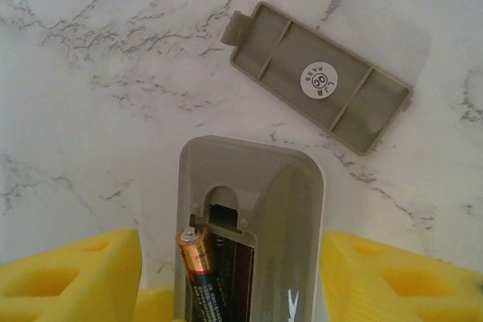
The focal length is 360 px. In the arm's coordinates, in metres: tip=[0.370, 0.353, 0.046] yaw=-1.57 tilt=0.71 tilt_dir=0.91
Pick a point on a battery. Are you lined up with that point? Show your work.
Battery: at (203, 277)
Spot straight below the gripper: (252, 235)
Error right in the picture ≈ -0.014 m
Error up in the picture ≈ -0.015 m
Picture right, in the arm's axes = (cos(yaw), sin(yaw)) = (cos(-1.57), sin(-1.57)) = (0.001, -1.000)
Picture up, in the arm's axes = (-sin(yaw), cos(yaw)) = (1.000, 0.001)
Move = error right × picture right + error up × picture up = -0.014 × (0.001, -1.000) + (-0.015) × (1.000, 0.001) = (-0.015, 0.014) m
New position = tip + move = (0.370, 0.353) + (-0.015, 0.014) = (0.355, 0.367) m
Distance to move = √((-0.015)² + 0.014²) = 0.021 m
Lined up (within 0.02 m)? 0.021 ≥ 0.02, so no
